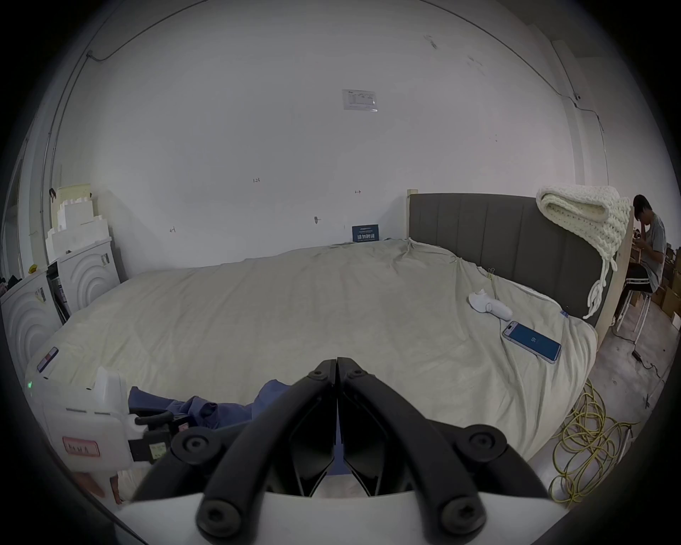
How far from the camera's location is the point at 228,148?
3.082 ft

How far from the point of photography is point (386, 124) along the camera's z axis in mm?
1059

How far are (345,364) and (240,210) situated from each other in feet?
4.047

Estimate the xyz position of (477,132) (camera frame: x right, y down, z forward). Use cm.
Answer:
(113.8, -117.0, 115.1)

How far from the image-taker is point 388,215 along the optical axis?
4.158ft

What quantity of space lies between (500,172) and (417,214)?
3.859ft

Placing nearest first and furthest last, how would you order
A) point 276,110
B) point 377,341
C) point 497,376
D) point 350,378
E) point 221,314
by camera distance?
point 350,378 < point 497,376 < point 377,341 < point 221,314 < point 276,110

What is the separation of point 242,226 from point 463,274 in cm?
117.2

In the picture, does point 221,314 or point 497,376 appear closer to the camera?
point 497,376

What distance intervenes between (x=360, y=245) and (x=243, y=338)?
87.2 centimetres

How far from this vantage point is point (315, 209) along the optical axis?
1.172 m

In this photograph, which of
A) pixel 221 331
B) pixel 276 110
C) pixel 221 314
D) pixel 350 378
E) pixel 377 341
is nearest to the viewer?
pixel 350 378

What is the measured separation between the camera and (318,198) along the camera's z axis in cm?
115.6

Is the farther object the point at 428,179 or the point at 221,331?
the point at 428,179

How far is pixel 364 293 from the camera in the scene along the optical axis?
1.930 feet

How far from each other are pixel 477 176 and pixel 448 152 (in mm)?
346

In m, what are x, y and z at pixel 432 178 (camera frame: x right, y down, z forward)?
(0.650, -0.669, 1.231)

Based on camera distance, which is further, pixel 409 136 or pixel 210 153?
pixel 409 136

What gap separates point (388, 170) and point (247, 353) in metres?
1.252

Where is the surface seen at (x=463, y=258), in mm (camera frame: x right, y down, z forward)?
(501, -58, 730)

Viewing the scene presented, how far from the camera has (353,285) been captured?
648 mm

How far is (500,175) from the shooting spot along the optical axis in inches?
51.44

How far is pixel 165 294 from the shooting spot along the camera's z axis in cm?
64.8
